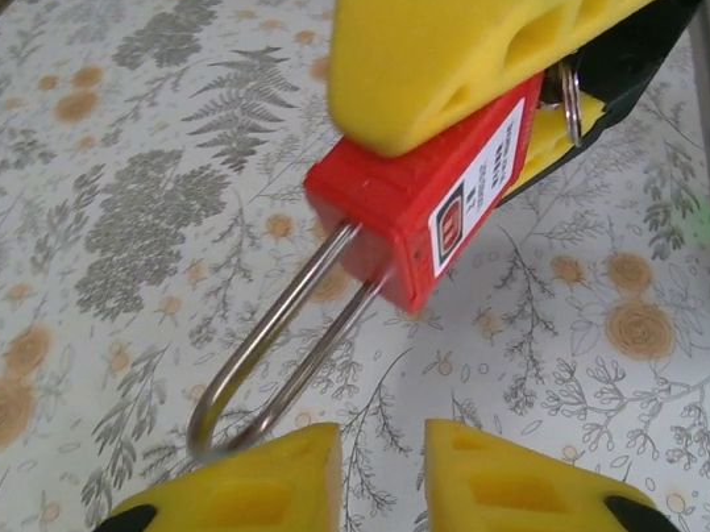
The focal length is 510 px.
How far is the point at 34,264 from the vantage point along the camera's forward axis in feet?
1.263

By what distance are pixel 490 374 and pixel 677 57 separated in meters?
0.336

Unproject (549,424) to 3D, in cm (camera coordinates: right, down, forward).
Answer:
(11.0, 8.9, 28.6)

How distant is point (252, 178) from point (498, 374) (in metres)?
0.236

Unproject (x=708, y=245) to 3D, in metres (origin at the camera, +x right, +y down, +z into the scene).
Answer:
(0.235, -0.014, 0.332)

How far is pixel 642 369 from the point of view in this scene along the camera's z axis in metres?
0.296

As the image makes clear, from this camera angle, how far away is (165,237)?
38.4 centimetres

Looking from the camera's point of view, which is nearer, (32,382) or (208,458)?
(208,458)

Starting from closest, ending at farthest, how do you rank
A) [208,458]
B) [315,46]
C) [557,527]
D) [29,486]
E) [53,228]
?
[557,527], [208,458], [29,486], [53,228], [315,46]

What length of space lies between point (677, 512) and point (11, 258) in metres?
0.464

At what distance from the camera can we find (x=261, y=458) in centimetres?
7.8

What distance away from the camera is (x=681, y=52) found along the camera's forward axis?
0.429 m

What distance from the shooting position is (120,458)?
0.303 m

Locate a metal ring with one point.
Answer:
(571, 98)

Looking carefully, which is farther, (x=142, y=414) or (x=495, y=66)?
(x=142, y=414)

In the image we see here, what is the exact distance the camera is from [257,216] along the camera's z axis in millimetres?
385

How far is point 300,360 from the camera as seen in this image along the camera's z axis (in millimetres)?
323

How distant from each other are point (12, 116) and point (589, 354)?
1.724 ft
